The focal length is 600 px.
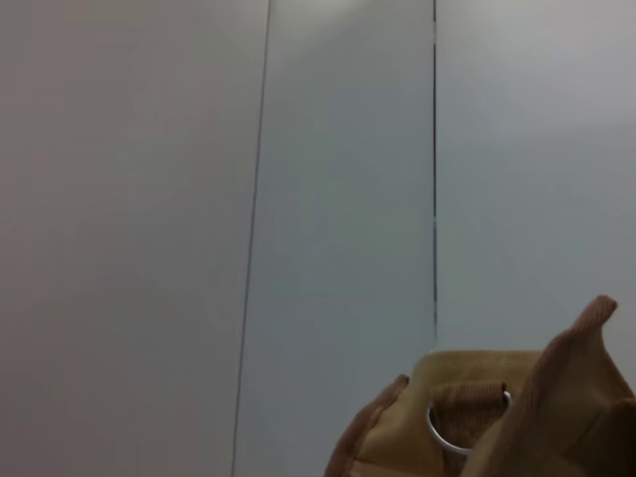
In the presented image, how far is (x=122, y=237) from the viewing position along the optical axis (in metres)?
0.526

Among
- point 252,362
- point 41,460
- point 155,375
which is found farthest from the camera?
point 252,362

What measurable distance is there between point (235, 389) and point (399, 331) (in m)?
0.325

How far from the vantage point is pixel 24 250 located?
1.526 feet

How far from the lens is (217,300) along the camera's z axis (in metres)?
0.600

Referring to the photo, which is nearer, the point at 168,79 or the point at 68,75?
the point at 68,75

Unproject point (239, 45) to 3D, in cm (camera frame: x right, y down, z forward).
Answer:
(-7.8, -21.4, 66.3)

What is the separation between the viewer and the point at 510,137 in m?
0.924

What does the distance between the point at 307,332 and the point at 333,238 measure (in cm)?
12.8

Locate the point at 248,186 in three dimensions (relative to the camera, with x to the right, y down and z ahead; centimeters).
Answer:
(-6.7, -5.9, 65.1)

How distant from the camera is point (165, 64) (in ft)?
1.892

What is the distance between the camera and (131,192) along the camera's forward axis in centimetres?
53.4

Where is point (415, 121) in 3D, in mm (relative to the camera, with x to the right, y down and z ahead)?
(167, -191, 968)

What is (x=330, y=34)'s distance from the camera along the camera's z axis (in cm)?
80.4

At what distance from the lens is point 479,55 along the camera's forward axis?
986 millimetres

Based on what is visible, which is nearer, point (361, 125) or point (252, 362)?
point (252, 362)

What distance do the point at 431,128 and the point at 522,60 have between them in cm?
16.9

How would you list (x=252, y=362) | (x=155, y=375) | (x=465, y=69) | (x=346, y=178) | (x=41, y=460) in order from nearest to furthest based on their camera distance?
(x=41, y=460) < (x=155, y=375) < (x=252, y=362) < (x=346, y=178) < (x=465, y=69)

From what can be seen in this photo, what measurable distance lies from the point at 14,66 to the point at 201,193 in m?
0.196

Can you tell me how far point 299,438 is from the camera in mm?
670

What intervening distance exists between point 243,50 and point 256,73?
0.028 meters

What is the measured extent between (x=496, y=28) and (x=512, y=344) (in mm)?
501
